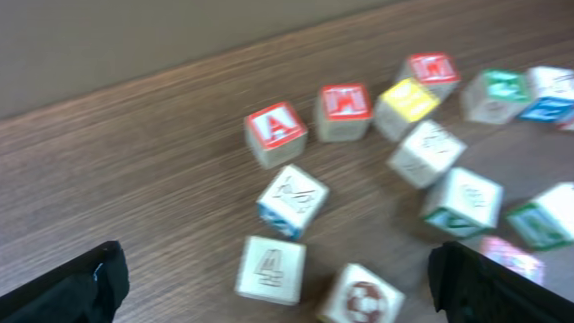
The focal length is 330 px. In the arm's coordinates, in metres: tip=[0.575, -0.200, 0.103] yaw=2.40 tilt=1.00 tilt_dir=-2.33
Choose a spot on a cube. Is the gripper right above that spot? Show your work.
Cube: pixel (273, 262)
Going straight down, the gripper lands at: (275, 293)
Error right in the image: about -0.002 m
Error up in the image: about 0.016 m
Image right, in the arm's axes = (cos(yaw), sin(yaw)) = (cos(2.40), sin(2.40)) = (-0.737, 0.675)
Image up, in the arm's axes = (-sin(yaw), cos(yaw)) = (-0.675, -0.737)
Move = error right * image right + error up * image up = -0.002 * (-0.737, 0.675) + 0.016 * (-0.675, -0.737) = (-0.009, -0.013) m
Target = tip + move = (0.575, -0.200) + (-0.009, -0.013) = (0.566, -0.213) m
Distance to move = sqrt((-0.009)^2 + (-0.013)^2) = 0.016 m
Lined up (within 0.02 m)? 0.016 < 0.02, so yes
